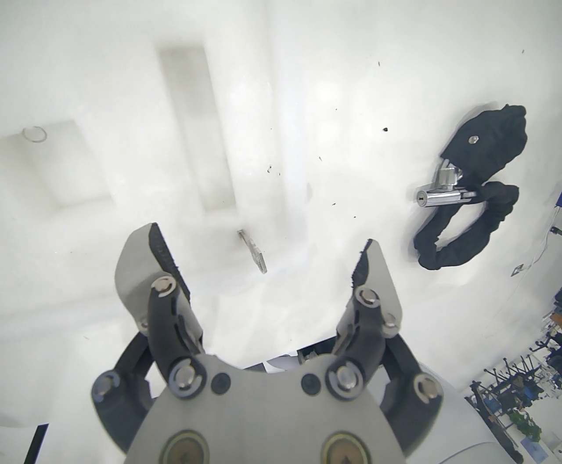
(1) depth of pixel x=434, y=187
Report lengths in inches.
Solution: About 8.5in.
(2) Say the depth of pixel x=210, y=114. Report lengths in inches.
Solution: About 5.3in.
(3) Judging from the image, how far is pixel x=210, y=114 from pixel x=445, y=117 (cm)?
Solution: About 20.7cm.
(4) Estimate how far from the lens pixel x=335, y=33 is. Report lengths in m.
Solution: About 0.130m.
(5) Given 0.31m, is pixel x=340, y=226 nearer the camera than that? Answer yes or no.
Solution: Yes.
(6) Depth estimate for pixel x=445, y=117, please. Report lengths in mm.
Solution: About 180mm.
